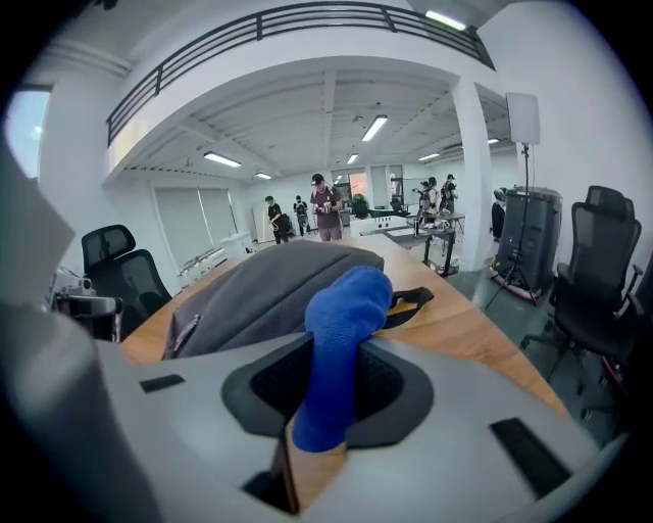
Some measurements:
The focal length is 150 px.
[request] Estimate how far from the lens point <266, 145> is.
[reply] ~10 ft
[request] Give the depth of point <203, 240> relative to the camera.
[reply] ~12 ft
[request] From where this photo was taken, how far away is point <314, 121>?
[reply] ~8 ft
